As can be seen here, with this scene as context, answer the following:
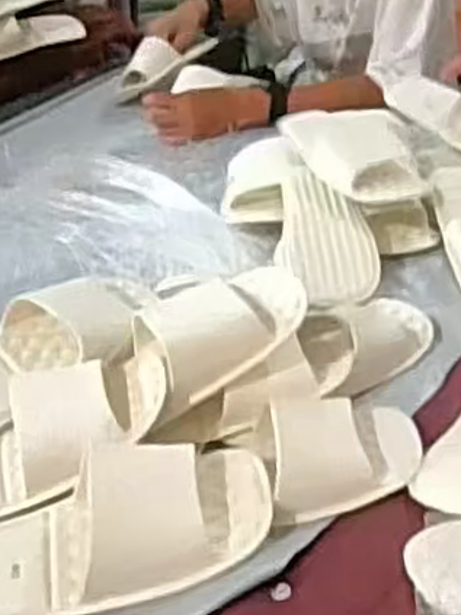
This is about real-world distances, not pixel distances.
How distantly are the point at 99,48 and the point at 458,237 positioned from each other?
1.112 meters

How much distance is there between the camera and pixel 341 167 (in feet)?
3.565

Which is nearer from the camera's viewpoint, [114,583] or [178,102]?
[114,583]

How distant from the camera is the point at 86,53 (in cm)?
188.8

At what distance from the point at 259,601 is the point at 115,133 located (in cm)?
97.4

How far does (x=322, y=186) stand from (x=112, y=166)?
0.341 m

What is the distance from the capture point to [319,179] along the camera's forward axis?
1.104 metres

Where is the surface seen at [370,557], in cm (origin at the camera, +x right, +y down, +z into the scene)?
(9.9, 17.4, 69.7)

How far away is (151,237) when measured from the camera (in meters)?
1.123

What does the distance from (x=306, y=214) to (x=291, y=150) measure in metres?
0.143

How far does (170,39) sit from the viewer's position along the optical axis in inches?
63.59

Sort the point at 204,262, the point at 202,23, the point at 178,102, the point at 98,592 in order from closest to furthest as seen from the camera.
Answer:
the point at 98,592
the point at 204,262
the point at 178,102
the point at 202,23

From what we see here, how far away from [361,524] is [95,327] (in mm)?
276

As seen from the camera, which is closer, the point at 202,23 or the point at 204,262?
the point at 204,262

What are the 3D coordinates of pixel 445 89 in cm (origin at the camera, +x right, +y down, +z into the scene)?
(27.0, -27.3, 117.3)

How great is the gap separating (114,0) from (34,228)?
4.265 ft

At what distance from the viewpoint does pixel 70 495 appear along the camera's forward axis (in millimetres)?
755

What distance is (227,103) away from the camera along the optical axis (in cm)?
140.3

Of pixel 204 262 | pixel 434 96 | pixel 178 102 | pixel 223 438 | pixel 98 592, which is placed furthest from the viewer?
pixel 178 102

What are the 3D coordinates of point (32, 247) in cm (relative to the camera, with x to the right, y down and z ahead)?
(-23.2, -7.1, 113.8)

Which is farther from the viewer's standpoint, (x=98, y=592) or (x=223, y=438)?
(x=223, y=438)

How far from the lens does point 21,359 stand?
0.861m

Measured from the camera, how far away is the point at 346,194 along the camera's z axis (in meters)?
1.076
